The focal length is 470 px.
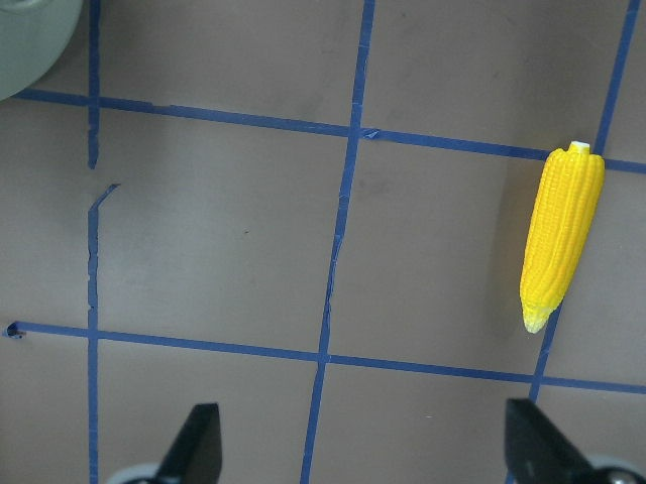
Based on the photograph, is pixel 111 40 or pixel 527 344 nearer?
pixel 111 40

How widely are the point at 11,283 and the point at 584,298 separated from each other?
0.597 m

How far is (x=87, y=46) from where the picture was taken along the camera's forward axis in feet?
1.384

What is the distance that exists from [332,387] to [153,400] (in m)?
0.198

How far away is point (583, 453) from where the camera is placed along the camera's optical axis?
0.542m

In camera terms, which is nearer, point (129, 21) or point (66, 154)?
point (129, 21)

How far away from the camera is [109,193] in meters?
0.458

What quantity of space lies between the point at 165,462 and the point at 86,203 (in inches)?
16.12

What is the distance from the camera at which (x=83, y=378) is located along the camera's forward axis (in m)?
0.511

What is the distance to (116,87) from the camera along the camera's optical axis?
43.2 centimetres

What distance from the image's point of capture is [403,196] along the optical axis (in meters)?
0.461

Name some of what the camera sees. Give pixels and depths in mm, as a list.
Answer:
- bright yellow tapered corn cob (562, 243): 428 mm

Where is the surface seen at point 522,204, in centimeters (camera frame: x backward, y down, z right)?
(-46.4, -3.9, 19.6)

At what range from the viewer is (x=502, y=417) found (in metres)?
0.528

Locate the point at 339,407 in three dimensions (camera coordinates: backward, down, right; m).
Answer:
(-0.522, 0.183, 0.017)

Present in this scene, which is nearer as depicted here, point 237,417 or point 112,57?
point 112,57

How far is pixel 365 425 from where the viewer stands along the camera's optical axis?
52.9 cm

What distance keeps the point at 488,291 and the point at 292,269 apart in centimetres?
20.5
